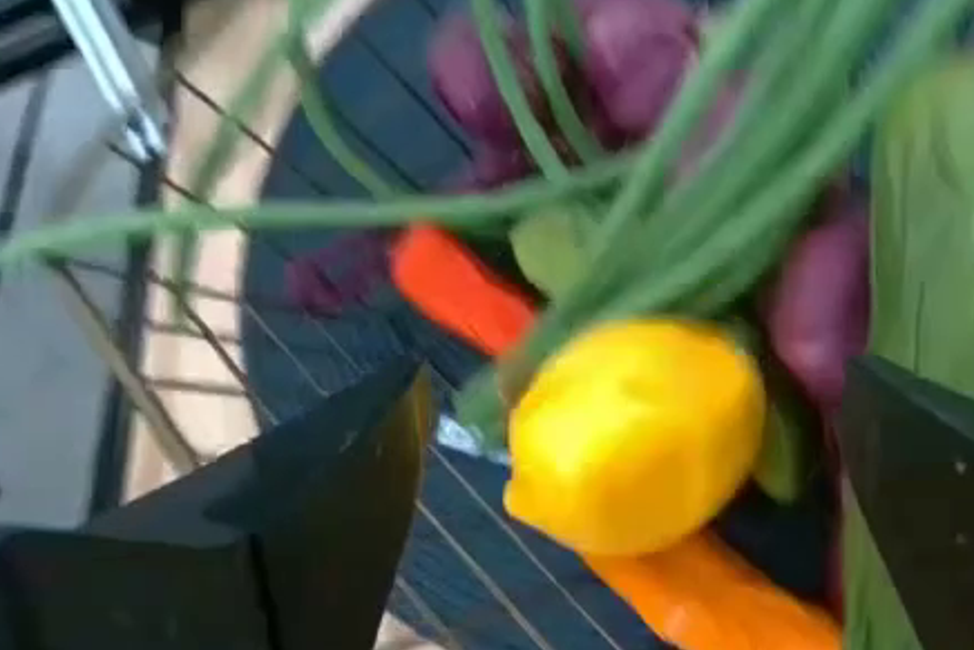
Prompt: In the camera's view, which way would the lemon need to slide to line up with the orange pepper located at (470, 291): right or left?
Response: Left.

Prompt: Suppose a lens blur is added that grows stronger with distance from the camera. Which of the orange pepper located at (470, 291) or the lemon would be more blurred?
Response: The orange pepper.

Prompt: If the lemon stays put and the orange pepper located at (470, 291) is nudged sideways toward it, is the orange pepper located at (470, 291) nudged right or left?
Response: Right.

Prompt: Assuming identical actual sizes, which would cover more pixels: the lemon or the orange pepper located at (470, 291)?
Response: The lemon.

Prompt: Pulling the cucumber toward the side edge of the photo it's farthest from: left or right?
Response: Left.

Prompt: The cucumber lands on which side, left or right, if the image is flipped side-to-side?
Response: Left.

